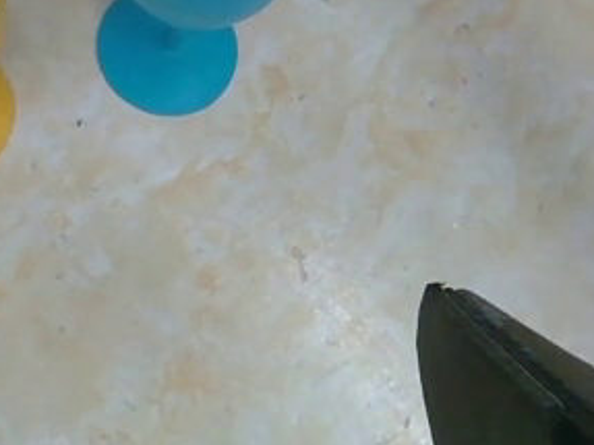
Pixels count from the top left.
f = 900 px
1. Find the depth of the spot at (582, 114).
520mm
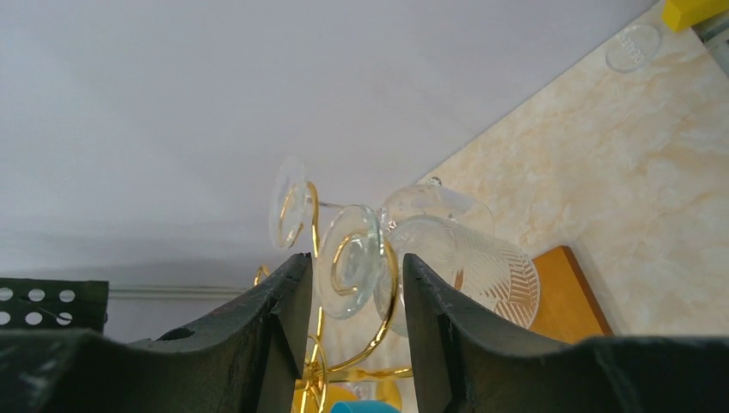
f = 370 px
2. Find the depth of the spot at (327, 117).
499mm
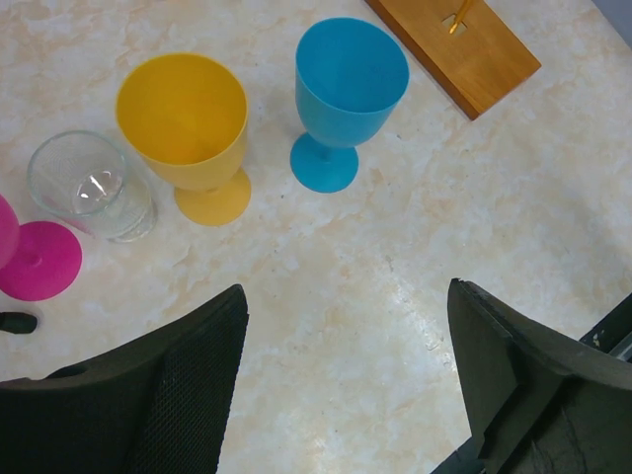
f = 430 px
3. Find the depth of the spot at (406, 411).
414mm
